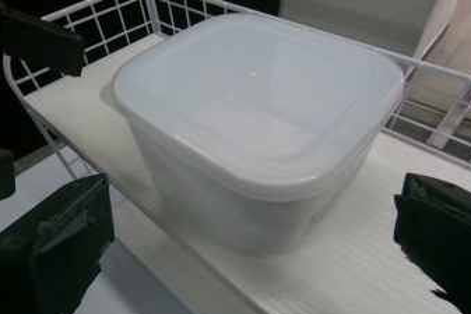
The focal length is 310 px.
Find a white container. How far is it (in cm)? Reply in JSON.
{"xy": [257, 101], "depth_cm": 14.6}
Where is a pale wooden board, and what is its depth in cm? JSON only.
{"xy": [340, 286], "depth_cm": 14.4}
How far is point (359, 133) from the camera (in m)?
0.13
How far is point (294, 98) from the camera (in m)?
0.14
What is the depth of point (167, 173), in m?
0.17
